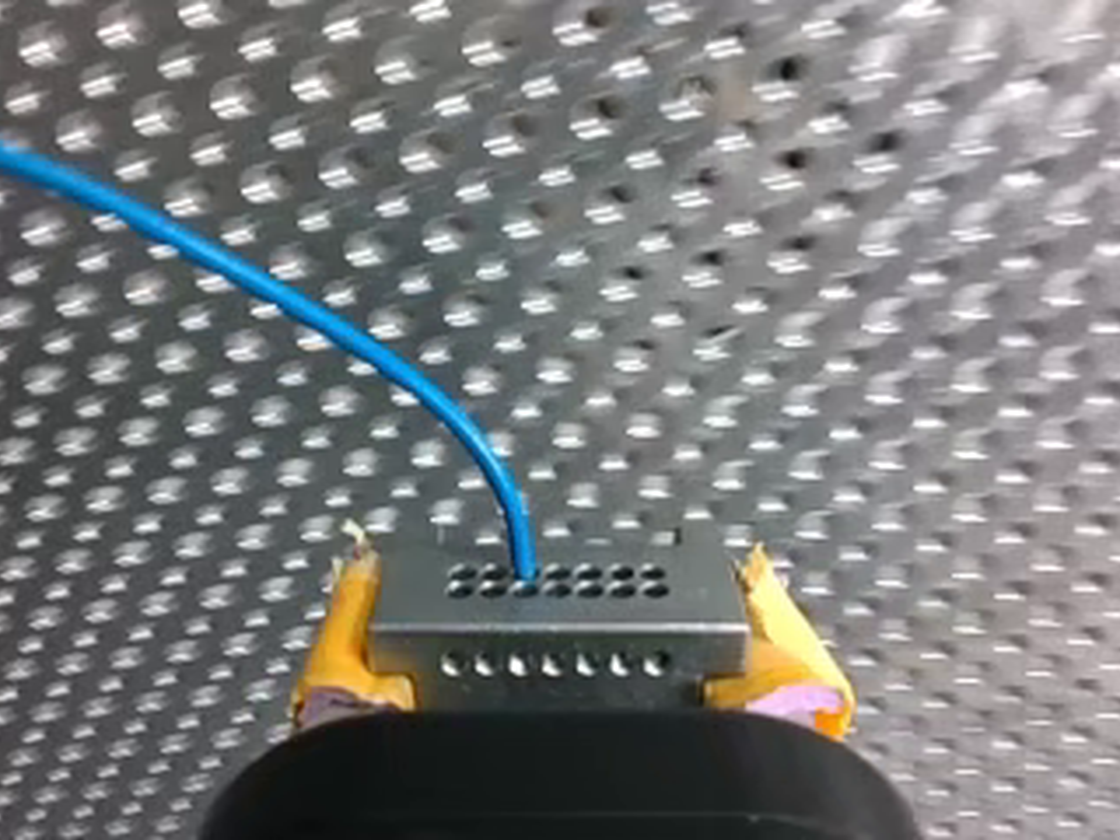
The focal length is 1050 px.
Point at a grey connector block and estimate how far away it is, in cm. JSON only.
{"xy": [600, 638], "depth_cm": 11.4}
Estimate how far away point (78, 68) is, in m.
0.242
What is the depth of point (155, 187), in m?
0.255
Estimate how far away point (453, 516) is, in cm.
30.0
